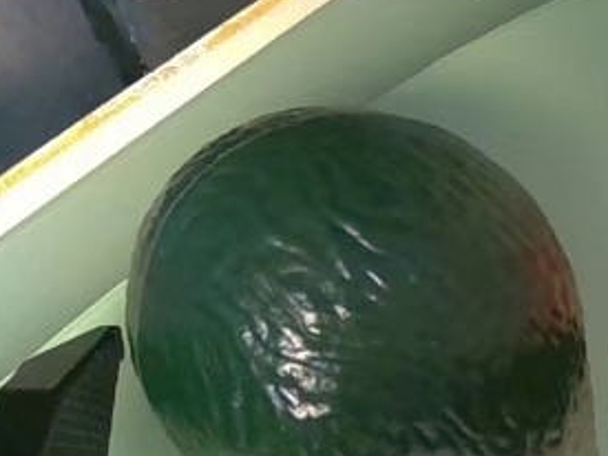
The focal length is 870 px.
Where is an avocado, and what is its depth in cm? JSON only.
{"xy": [354, 311], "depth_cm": 10.3}
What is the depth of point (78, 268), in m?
0.149
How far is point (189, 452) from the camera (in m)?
0.119
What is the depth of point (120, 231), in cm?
15.0
